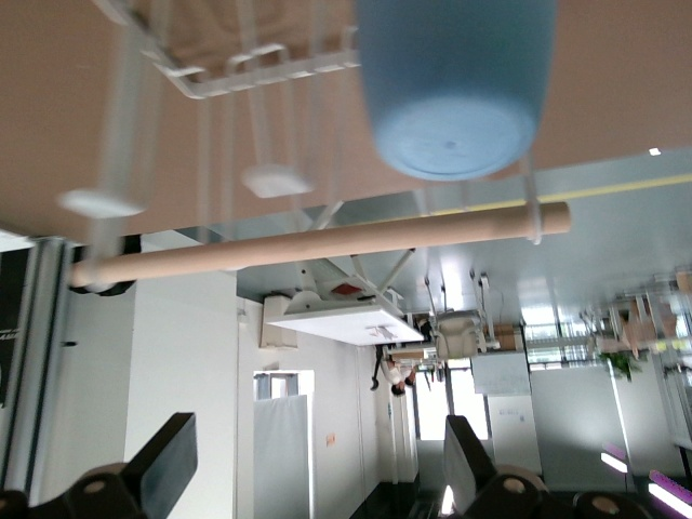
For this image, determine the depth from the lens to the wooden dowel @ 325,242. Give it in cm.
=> 19.8 cm, roughly.
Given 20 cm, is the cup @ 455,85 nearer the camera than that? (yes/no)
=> yes
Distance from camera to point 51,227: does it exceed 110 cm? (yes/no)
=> no
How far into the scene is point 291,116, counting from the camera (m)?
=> That's 0.384 m.
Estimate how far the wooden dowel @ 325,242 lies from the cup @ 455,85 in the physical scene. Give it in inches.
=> They're about 3.5 in apart.
